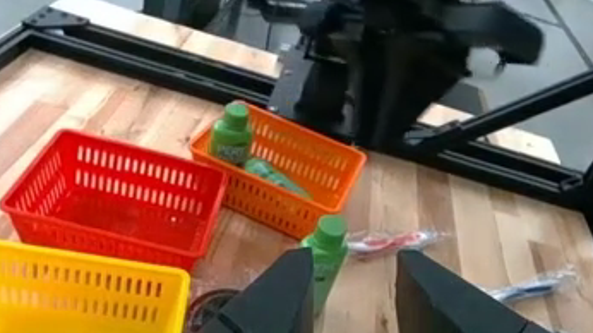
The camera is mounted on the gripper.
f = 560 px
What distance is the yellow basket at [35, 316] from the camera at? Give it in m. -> 0.392
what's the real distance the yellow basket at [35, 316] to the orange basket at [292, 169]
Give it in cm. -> 29.9
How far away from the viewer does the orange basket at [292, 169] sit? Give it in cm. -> 60.6
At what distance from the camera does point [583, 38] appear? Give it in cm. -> 401.3
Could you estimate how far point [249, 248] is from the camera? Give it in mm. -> 506
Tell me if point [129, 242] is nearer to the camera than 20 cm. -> No
